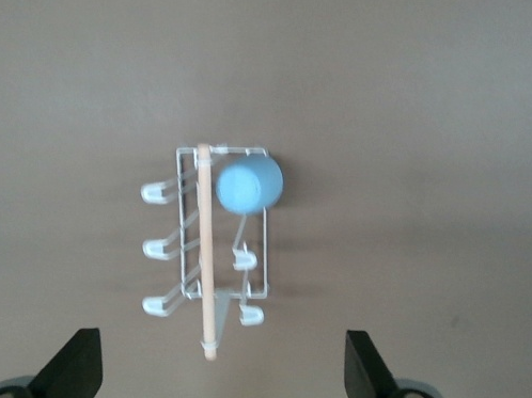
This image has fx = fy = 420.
Question: Left/right offset of the light-blue cup at pixel 249,188 with respect to the end effector? Answer in meters.
Answer: Right: 0.010 m

Question: Given the wrist camera frame, should the end effector be moved up or down to point directly at the light-blue cup at pixel 249,188?
a: down
b: up
Answer: b

Question: What's the forward offset of the light-blue cup at pixel 249,188 from the fingertips along the tool axis?
a: 0.498 m
b: 0.302 m
Answer: b

